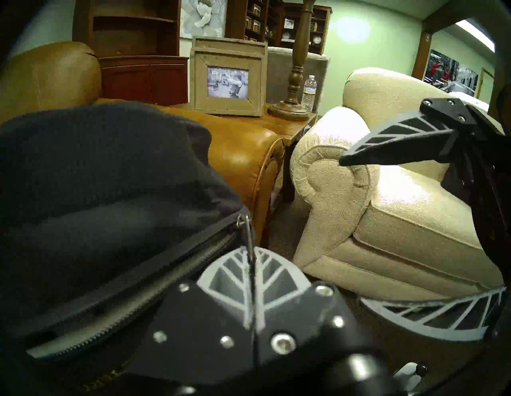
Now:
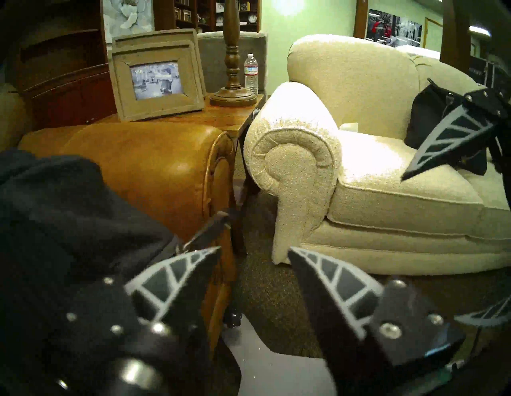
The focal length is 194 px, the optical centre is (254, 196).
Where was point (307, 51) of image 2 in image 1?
[364, 82]
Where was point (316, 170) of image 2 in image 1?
[352, 188]
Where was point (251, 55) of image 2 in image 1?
[312, 76]
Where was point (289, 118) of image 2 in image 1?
[338, 137]
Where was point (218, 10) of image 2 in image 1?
[286, 26]
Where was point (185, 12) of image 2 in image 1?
[255, 22]
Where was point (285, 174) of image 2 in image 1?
[323, 186]
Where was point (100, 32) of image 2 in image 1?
[176, 25]
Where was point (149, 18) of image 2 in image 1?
[220, 22]
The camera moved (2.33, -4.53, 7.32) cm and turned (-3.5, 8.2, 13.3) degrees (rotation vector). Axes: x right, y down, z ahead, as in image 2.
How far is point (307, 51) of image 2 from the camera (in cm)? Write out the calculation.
Match in image 1: (364, 82)
Lens distortion: too large to triangulate
Depth ≈ 89.5 cm
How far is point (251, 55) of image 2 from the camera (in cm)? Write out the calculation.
Match in image 1: (312, 76)
Lens distortion: too large to triangulate
Depth ≈ 82.2 cm
